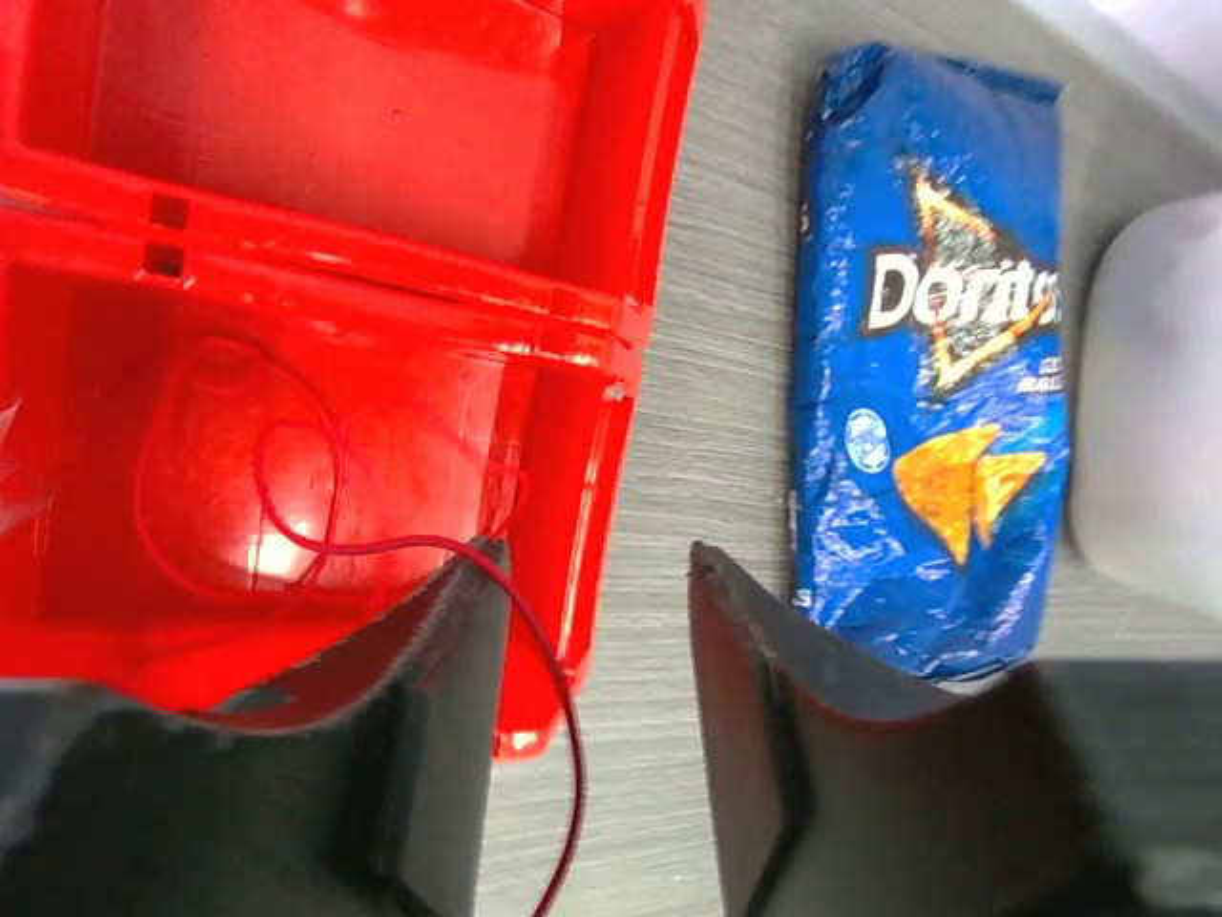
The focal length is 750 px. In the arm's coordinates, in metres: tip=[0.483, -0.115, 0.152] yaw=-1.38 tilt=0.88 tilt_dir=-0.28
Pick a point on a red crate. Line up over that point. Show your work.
Red crate: pixel (447, 392)
Spot straight below the gripper: (419, 474)
Gap right in the picture ≈ 0.011 m
Gap up in the picture ≈ 0.029 m
Picture right, in the arm's axes = (cos(yaw), sin(yaw)) = (cos(-1.38), sin(-1.38)) = (0.190, -0.982)
Picture up, in the arm's axes = (-sin(yaw), cos(yaw)) = (0.982, 0.190)
Move = gap right × picture right + gap up × picture up = 0.011 × (0.190, -0.982) + 0.029 × (0.982, 0.190) = (0.031, -0.005) m
New position = tip + move = (0.483, -0.115) + (0.031, -0.005) = (0.514, -0.120) m
Length of the move = √(0.031² + (-0.005)²) = 0.031 m
Already lined up (within 0.02 m)? 0.031 ≥ 0.02, so no
